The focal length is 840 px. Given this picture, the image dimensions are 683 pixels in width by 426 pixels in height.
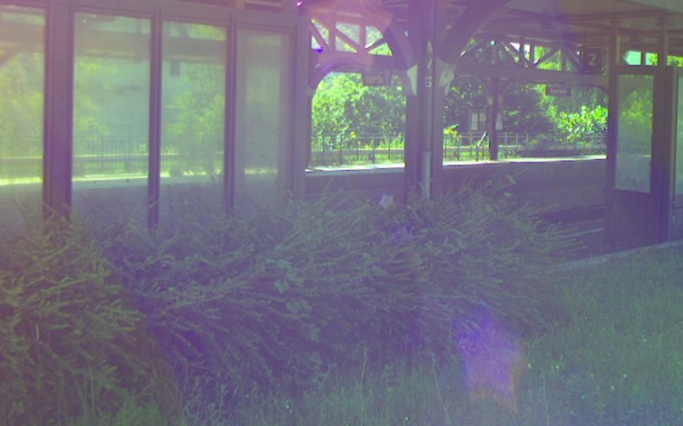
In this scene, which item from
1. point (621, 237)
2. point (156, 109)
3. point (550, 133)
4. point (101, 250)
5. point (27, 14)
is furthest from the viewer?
point (550, 133)

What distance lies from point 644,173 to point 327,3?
4622mm

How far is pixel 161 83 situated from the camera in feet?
17.4

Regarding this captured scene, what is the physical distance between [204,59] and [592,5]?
6.08 metres

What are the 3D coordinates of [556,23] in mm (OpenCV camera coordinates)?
(2847, -2415, 10883)

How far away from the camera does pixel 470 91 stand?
39.3 meters

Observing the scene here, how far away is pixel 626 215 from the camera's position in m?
11.0

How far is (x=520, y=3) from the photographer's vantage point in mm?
9958

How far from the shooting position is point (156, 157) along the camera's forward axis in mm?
5327

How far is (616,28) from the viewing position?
12.6 m

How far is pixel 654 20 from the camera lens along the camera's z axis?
1135 centimetres

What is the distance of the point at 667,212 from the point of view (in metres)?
10.6

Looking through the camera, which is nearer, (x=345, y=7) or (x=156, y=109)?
(x=156, y=109)

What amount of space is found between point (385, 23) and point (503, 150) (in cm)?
2803

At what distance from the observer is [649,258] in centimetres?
893

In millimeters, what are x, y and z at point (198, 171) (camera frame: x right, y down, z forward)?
(-941, -272, 5564)

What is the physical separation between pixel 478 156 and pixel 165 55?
27688 millimetres

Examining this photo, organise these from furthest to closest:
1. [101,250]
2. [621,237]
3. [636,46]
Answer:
1. [636,46]
2. [101,250]
3. [621,237]

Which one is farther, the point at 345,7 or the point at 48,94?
the point at 345,7

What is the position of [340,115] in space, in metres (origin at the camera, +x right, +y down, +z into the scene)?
(-0.04, -3.83, 33.75)

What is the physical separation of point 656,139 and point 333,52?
1505 centimetres

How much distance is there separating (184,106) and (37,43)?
1.05m

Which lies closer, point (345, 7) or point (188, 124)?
point (188, 124)
